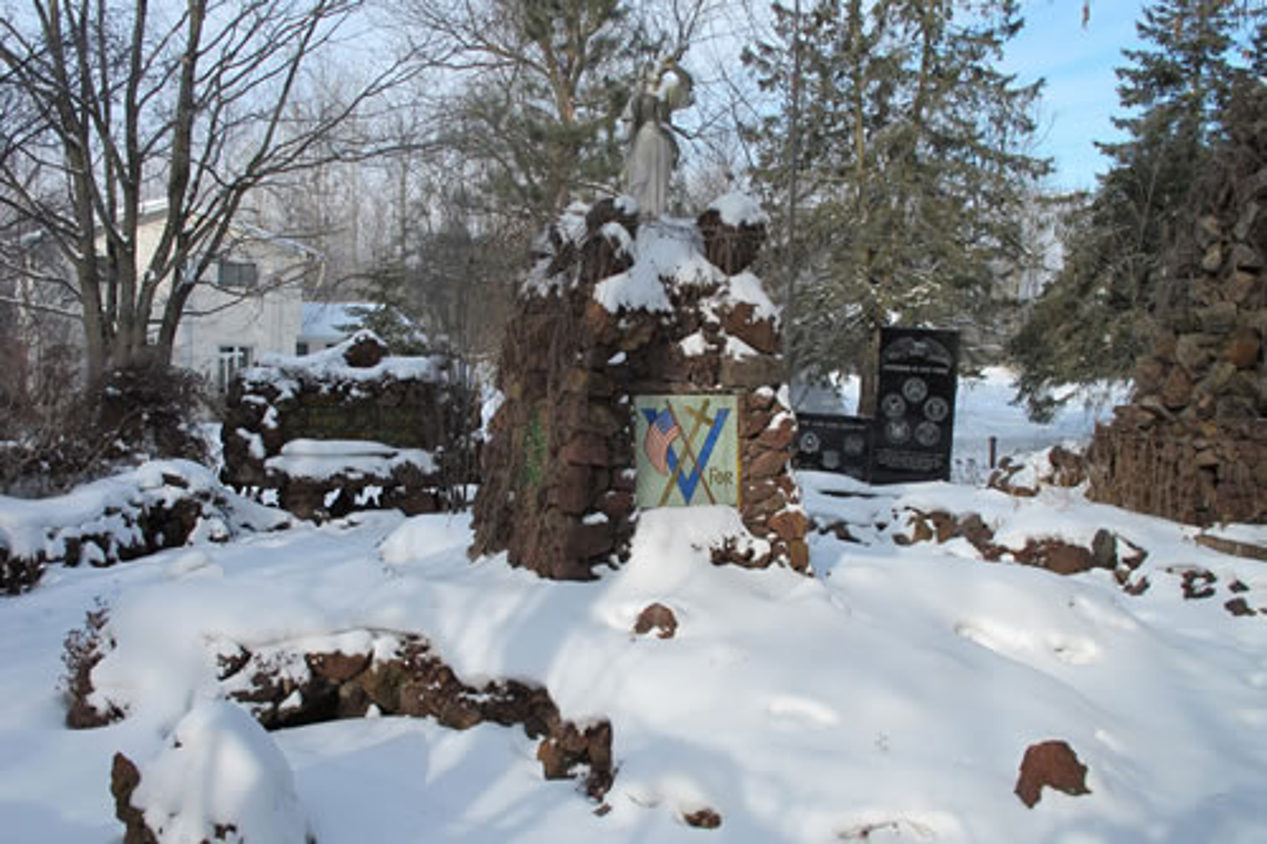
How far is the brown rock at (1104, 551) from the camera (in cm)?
788.3
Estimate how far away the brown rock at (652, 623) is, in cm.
493.8
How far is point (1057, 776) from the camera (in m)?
3.740
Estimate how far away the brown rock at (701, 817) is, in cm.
361.9
